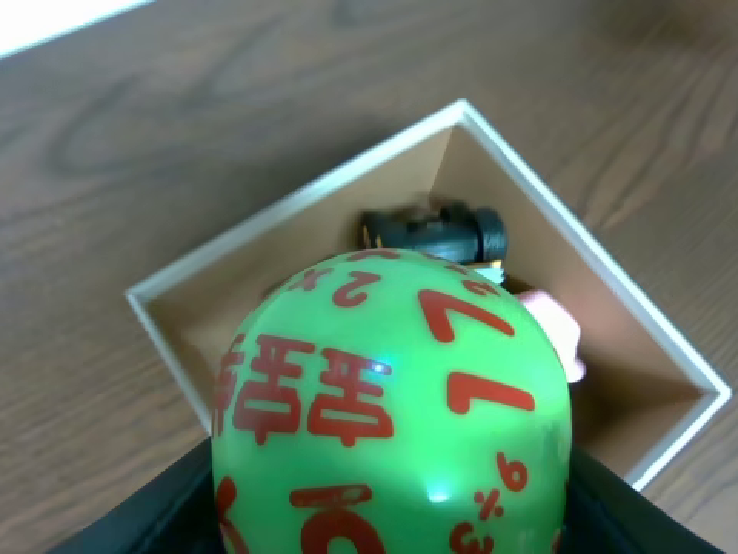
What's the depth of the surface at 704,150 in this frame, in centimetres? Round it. Around 38 cm
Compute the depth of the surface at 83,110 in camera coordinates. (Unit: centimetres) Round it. Around 36 cm
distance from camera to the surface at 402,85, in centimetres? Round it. Around 38 cm
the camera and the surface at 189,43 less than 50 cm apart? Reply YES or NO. YES
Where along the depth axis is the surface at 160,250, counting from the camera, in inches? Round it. Around 13 in
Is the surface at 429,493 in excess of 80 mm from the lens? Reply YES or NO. NO
